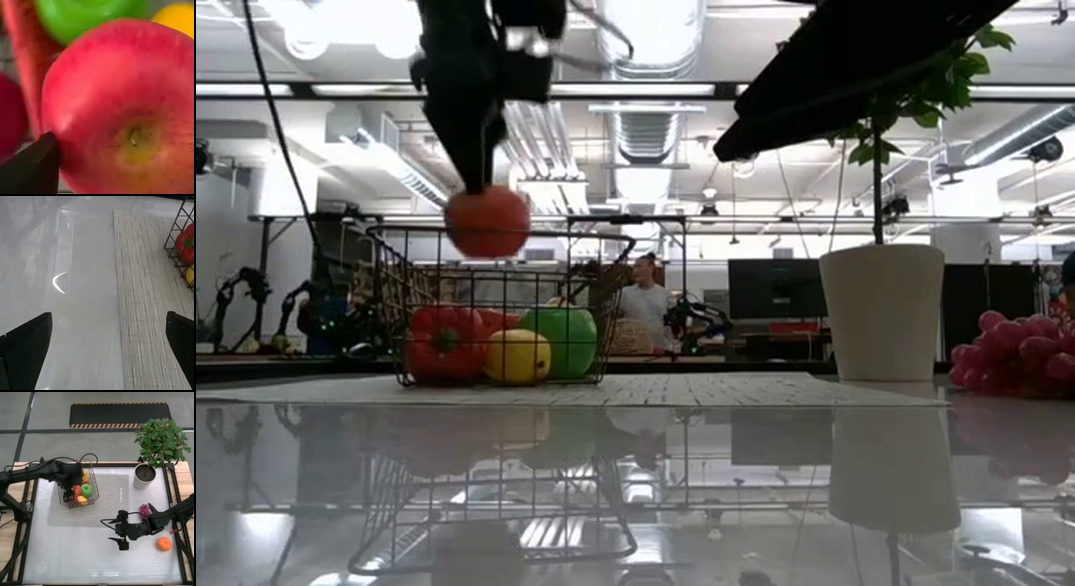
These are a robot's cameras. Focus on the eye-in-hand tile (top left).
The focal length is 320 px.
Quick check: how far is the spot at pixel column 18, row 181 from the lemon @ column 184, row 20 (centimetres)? 17.4 centimeters
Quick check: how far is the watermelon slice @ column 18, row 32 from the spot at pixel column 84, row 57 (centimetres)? 11.4 centimeters
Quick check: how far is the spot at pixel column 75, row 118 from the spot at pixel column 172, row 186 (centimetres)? 3.7 centimeters
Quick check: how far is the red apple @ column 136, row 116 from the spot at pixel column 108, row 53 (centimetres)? 2.1 centimeters
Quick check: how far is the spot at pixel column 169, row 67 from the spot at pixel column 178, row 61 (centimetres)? 0.4 centimeters
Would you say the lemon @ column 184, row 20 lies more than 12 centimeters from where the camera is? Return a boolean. True
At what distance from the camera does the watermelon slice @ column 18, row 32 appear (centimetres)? 20.2 centimeters
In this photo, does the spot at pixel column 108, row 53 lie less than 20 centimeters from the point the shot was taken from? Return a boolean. True
